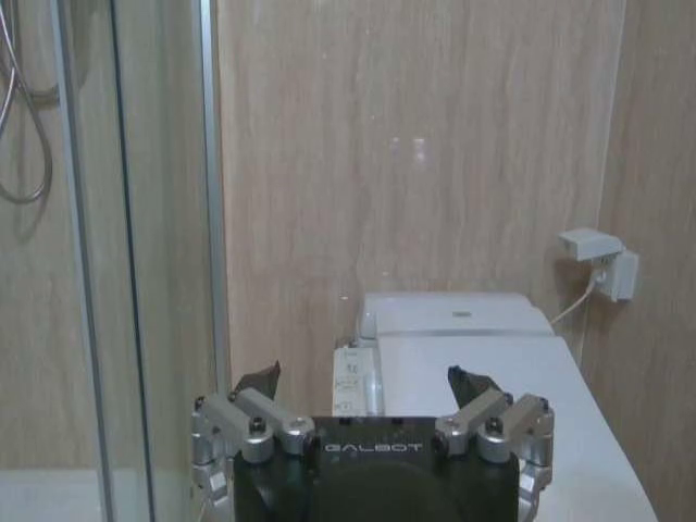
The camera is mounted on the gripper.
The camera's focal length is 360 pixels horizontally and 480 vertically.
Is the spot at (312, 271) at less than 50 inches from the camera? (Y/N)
Y

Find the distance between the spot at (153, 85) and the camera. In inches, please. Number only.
27.4

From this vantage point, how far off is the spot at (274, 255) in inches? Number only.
38.9

